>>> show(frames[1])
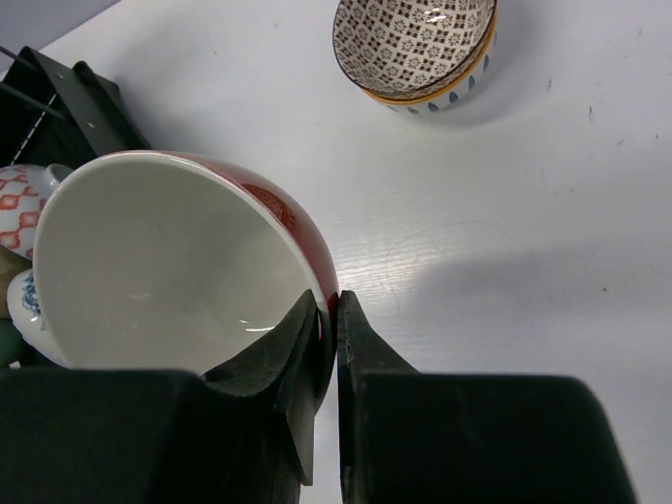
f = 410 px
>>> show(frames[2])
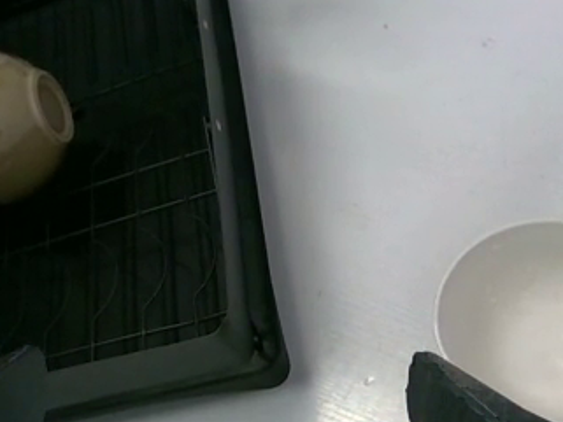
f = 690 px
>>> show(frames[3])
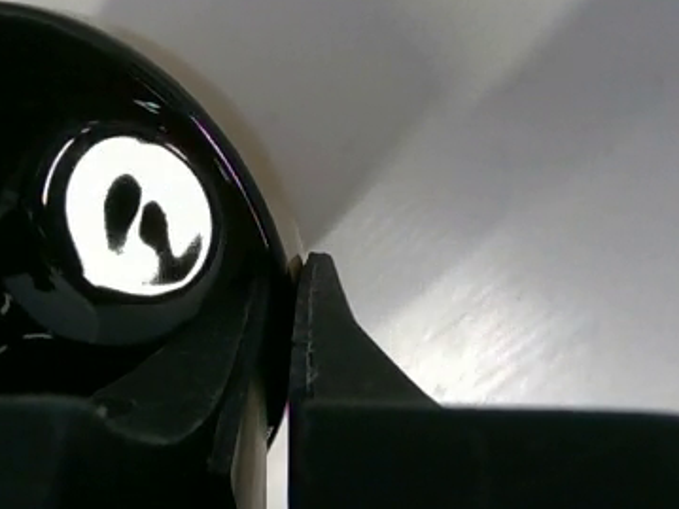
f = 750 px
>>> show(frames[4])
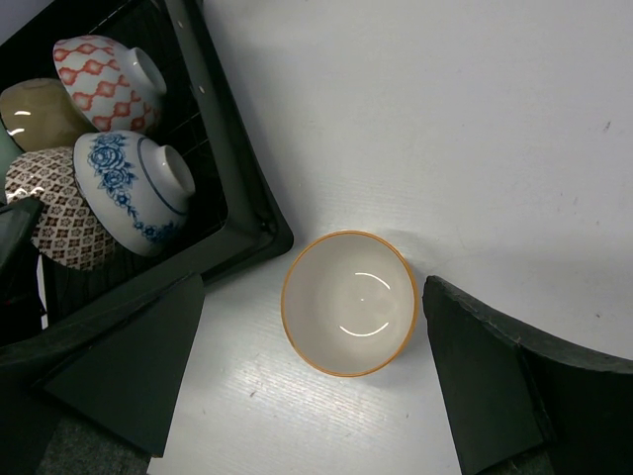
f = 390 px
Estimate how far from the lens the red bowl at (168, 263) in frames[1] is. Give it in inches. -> 7.2 inches
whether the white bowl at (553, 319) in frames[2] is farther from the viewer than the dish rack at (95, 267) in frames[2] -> No
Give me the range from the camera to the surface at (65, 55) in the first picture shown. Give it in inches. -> 23.4 inches
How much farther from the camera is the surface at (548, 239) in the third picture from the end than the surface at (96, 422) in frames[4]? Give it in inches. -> 12.1 inches
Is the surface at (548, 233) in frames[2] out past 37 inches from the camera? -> No
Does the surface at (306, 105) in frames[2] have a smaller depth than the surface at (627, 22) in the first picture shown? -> No
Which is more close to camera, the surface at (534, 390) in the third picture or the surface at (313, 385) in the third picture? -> The surface at (313, 385) in the third picture
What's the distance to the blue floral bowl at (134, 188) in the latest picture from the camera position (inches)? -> 11.8 inches
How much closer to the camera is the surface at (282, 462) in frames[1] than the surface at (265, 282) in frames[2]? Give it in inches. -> 14.6 inches
